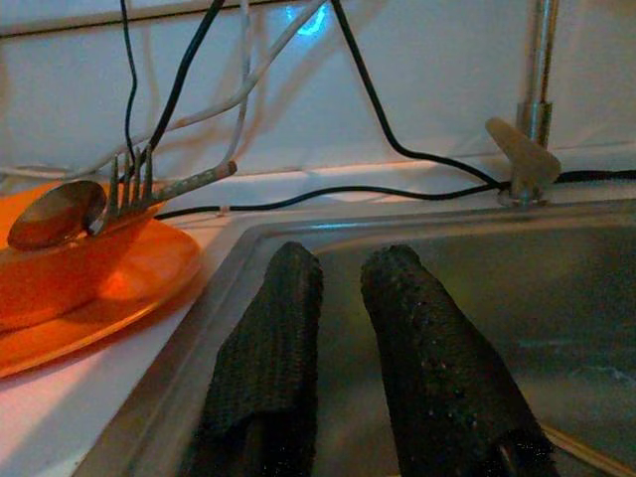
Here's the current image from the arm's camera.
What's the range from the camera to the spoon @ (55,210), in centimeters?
19.8 cm
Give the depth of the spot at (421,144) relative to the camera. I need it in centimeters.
38.8 cm
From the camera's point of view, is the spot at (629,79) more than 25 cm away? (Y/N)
Y
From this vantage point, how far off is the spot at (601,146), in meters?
0.389 m
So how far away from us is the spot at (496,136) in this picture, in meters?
0.317 m
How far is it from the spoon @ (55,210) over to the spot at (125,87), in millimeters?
229 mm
